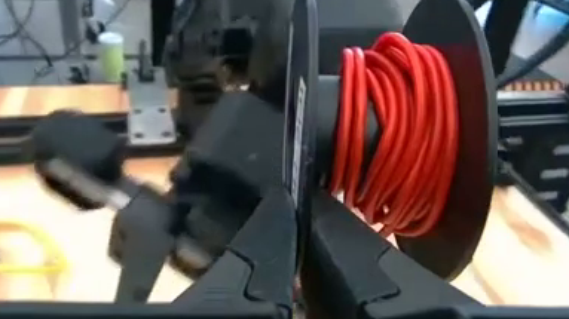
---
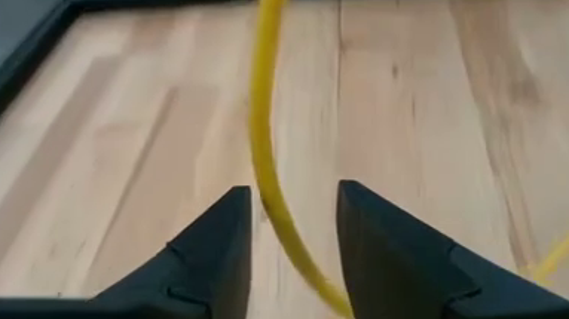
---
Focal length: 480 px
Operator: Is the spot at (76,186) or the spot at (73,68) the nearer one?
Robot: the spot at (76,186)
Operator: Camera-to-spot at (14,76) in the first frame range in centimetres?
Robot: 197.5 cm
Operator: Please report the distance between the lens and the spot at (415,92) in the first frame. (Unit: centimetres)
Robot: 11.1 cm
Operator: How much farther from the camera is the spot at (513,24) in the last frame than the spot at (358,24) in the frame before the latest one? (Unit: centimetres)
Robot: 15.3 cm
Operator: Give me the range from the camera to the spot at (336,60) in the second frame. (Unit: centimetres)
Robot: 36.8 cm
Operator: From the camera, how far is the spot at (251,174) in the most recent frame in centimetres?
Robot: 30.0 cm
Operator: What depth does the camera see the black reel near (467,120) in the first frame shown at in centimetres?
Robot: 10.6 cm
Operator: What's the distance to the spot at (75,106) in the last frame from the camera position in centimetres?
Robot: 37.1 cm
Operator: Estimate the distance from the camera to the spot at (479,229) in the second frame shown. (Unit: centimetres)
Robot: 25.5 cm
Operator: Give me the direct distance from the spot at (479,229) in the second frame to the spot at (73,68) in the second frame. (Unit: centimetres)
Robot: 34.5 cm
